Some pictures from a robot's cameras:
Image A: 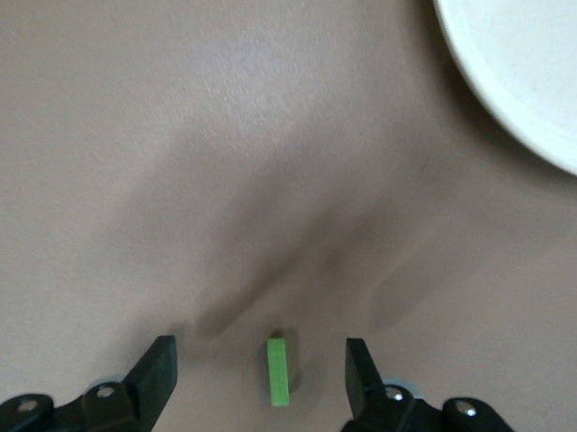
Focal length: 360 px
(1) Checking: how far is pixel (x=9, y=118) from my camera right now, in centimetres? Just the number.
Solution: 15.0
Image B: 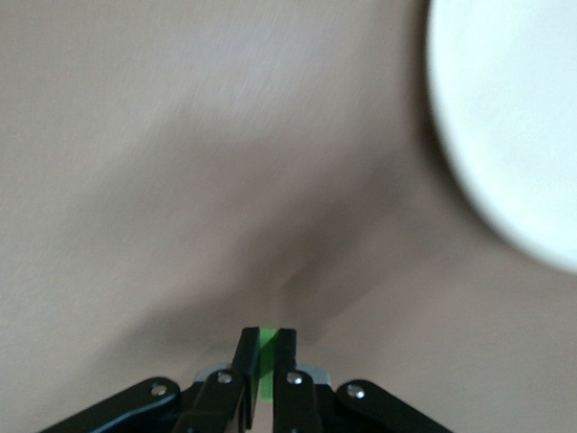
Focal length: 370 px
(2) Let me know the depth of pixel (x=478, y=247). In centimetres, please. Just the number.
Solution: 18.1
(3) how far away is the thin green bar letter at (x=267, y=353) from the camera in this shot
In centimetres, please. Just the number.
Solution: 15.3
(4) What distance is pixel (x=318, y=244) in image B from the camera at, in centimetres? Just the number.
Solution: 17.4
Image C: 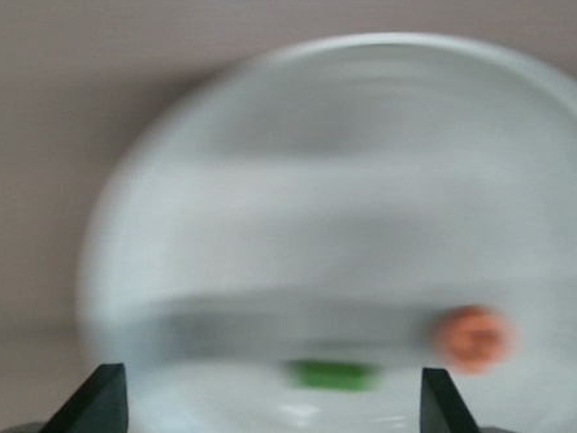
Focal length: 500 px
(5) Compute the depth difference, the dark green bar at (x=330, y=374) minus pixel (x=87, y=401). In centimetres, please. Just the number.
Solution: 6.8
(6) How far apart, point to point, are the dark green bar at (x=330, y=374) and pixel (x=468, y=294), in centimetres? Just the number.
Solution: 6.1
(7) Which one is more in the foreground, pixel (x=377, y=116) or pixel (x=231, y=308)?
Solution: pixel (x=377, y=116)
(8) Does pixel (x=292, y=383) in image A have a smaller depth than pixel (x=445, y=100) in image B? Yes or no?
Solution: No.
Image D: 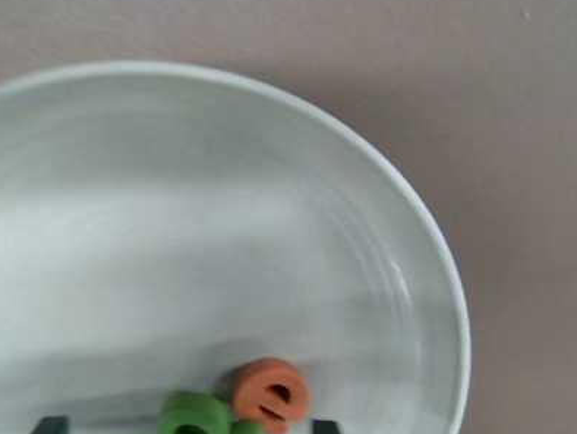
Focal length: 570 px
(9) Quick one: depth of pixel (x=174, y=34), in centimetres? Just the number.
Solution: 16.3
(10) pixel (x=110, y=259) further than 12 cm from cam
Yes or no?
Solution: Yes.
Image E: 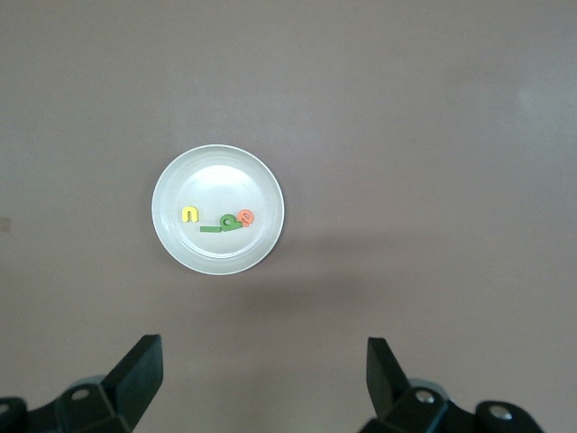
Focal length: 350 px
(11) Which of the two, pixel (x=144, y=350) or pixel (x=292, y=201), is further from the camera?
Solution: pixel (x=292, y=201)
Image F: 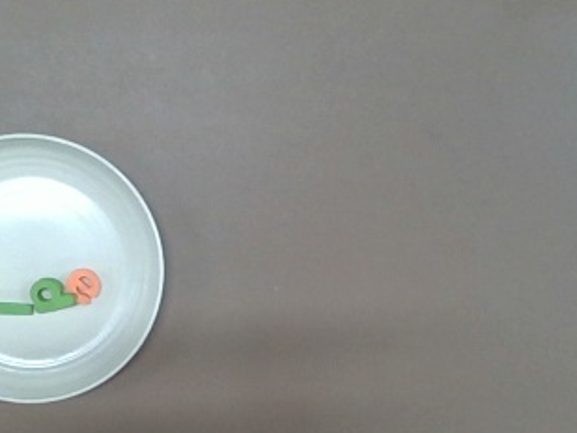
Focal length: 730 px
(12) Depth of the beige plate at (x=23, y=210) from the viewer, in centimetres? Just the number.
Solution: 52.3
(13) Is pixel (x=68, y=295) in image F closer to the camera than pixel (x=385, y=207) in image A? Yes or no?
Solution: No.
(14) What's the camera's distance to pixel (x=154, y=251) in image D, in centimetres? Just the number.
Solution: 17.4
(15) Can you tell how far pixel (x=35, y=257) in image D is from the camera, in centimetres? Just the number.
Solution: 16.6
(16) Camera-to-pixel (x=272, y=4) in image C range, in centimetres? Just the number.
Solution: 16.5
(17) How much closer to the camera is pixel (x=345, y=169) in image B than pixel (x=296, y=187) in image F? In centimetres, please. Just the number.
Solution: 39.9
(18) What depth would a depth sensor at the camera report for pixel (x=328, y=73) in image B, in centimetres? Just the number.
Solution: 15.9
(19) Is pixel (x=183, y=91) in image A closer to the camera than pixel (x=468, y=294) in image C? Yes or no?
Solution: Yes.
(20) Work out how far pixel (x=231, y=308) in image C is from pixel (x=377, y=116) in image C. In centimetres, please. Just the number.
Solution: 9.1
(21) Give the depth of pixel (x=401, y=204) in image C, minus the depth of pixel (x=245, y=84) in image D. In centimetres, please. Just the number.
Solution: 3.3
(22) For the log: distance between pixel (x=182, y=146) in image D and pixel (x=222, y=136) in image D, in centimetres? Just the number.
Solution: 1.2
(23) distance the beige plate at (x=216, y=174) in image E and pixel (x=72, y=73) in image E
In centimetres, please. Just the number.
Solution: 26.0
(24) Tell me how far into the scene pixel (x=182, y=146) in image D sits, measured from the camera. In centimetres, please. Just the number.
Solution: 16.5
